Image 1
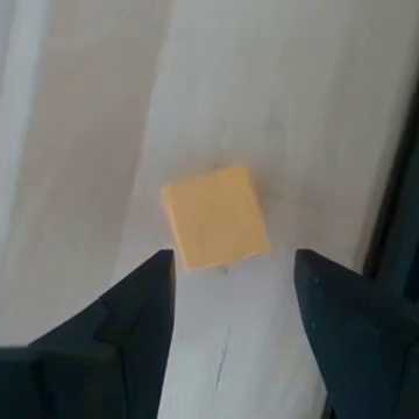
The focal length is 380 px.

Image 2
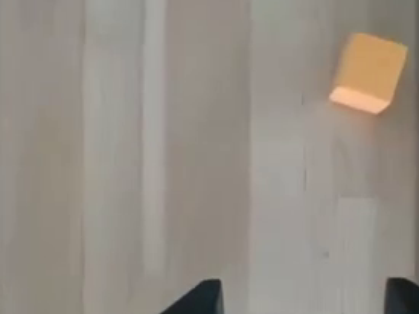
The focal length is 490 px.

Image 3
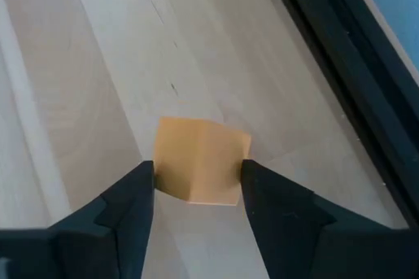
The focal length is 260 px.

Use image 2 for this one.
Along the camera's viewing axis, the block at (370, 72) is 251 mm out.
